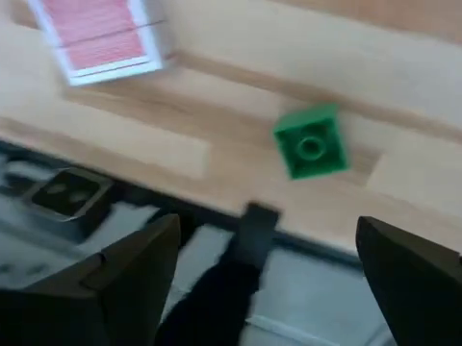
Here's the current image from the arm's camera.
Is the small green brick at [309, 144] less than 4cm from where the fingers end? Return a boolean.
false
